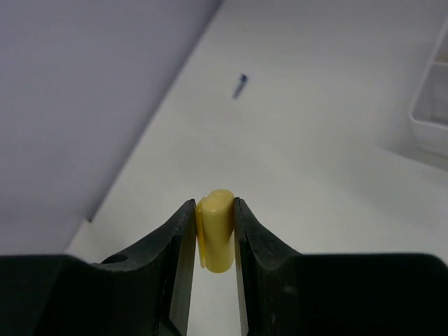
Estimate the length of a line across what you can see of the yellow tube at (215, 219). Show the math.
True size ~ 4.4 cm
Opposite edges: (215, 190), (215, 272)
Size in the image = 272 - 190 = 82 px
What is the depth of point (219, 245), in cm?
14.2
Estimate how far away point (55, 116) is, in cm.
55.3
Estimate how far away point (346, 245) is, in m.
0.316
